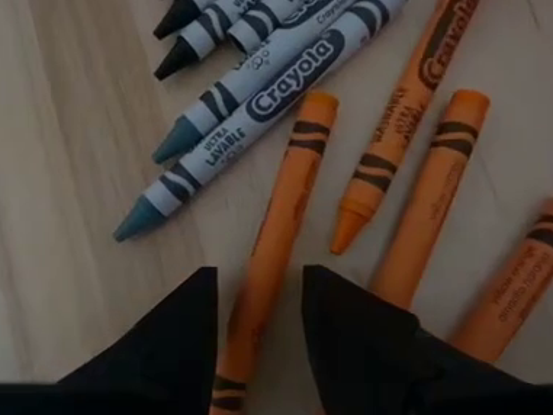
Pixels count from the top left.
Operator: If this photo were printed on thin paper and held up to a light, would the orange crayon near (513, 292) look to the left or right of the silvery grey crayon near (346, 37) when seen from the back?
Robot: Left
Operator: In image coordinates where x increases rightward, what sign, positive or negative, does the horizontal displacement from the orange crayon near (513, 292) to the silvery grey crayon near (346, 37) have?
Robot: Negative
